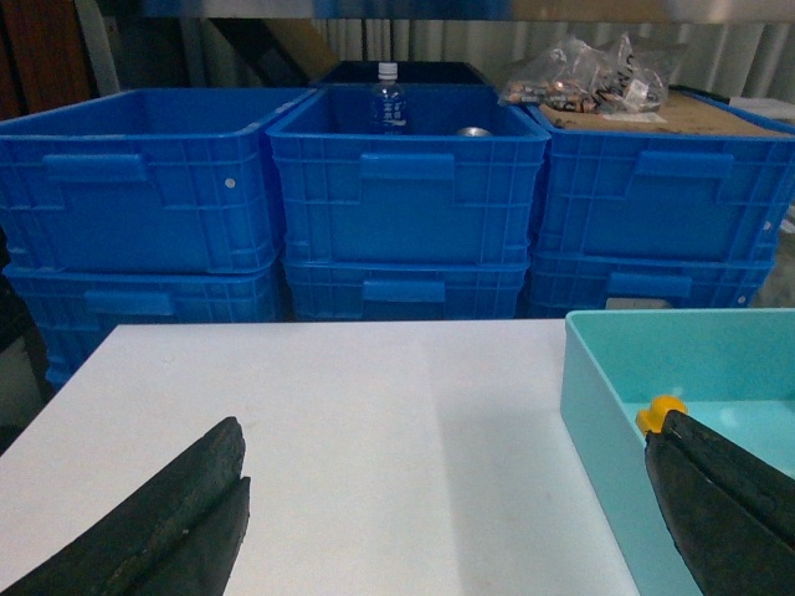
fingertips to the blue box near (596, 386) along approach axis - 20.9 cm
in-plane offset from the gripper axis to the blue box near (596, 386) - right 12.8 cm and down 16.1 cm
